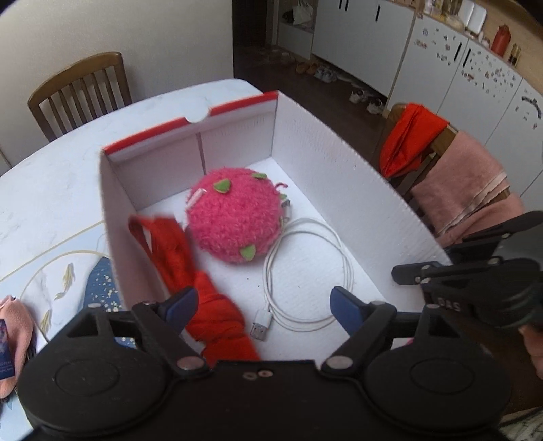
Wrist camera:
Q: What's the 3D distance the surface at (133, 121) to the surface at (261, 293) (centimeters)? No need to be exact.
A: about 38 centimeters
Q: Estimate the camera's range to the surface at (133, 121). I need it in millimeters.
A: about 387 millimeters
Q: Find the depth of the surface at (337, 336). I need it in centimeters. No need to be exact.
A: about 22 centimeters
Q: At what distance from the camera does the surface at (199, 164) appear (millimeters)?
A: about 280 millimeters
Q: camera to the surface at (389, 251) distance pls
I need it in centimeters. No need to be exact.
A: about 21 centimeters
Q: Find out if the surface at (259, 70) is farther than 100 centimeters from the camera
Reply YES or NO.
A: YES
